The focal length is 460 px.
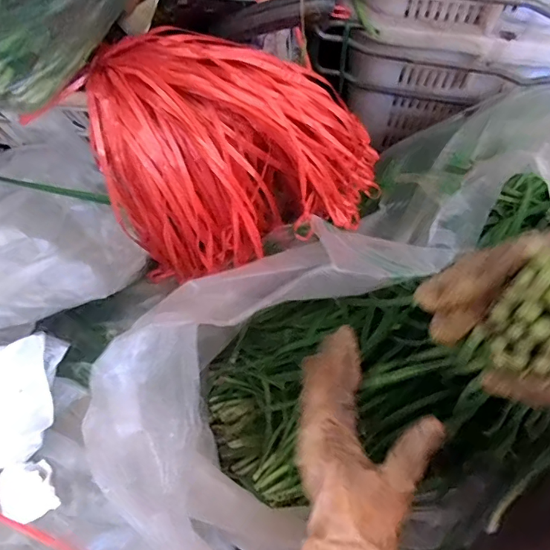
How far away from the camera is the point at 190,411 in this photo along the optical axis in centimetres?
26.3

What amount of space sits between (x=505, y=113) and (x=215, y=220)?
1.185ft

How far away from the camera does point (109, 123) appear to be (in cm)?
38.0

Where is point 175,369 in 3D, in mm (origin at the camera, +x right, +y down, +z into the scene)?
(-58, 55, 269)

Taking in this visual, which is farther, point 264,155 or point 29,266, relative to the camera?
point 29,266

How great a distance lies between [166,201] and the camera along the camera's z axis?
415 millimetres

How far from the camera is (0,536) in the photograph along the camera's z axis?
40.0 cm

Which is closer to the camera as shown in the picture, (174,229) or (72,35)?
(72,35)

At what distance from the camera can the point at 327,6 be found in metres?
0.368

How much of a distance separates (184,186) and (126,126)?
0.217 feet

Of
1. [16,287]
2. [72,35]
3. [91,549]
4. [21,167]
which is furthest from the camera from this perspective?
[21,167]

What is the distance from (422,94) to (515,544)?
512 mm

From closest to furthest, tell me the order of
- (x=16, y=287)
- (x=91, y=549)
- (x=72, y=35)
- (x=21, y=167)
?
1. (x=72, y=35)
2. (x=91, y=549)
3. (x=16, y=287)
4. (x=21, y=167)

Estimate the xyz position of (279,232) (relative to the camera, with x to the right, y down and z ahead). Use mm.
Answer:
(4, -42, 457)

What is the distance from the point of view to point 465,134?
1.825ft

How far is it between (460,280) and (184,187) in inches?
9.68

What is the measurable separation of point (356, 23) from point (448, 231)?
27.7 cm

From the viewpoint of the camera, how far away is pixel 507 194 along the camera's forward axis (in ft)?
1.810

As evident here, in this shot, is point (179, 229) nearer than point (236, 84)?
No

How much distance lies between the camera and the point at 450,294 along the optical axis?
0.240m

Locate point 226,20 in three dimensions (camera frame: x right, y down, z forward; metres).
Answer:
(-0.041, -0.215, 0.389)

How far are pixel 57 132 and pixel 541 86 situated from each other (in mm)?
531

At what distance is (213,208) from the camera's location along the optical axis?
42.3cm
